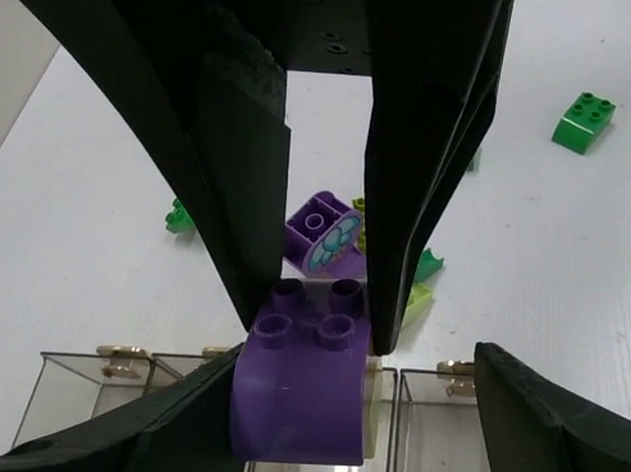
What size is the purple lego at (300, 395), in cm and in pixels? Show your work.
Physical size ~ 4.7 cm
Edge pixels: (300, 282), (300, 462)
Size in the image = 462 - 282 = 180 px
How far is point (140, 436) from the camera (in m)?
0.080
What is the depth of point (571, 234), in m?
0.395
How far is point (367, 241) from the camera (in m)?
0.113
